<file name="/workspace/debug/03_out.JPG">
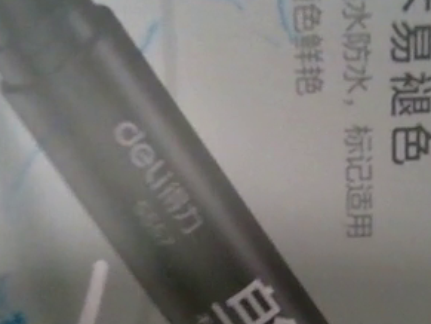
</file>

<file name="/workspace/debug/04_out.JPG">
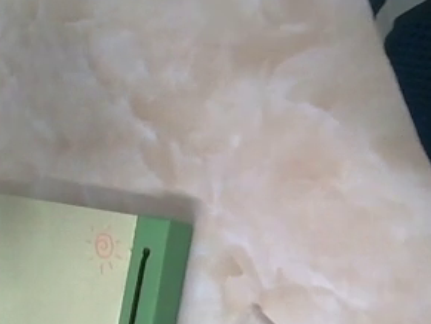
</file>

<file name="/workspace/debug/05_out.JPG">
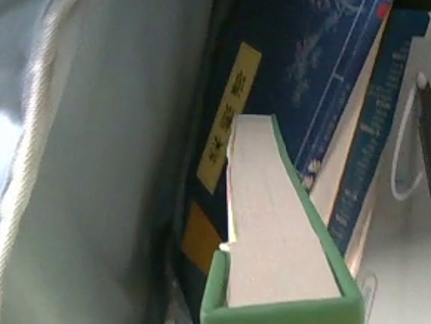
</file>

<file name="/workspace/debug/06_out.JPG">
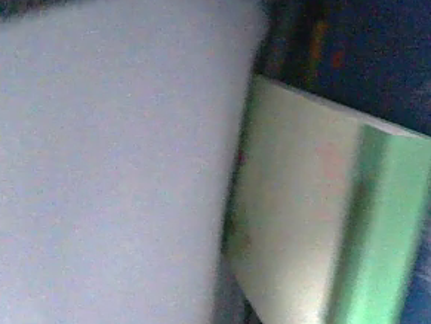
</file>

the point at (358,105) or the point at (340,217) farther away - The point at (358,105).
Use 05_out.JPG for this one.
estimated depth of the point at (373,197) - 0.271 m.
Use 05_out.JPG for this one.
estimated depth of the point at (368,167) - 0.275 m.
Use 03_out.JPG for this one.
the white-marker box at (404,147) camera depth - 0.056 m.
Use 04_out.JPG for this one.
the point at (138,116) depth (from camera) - 0.296 m.
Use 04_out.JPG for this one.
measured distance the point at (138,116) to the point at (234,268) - 0.094 m.
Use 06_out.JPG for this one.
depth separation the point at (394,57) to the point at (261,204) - 0.046 m.
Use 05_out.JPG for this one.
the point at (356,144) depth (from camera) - 0.287 m.
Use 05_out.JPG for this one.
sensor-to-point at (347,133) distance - 0.288 m.
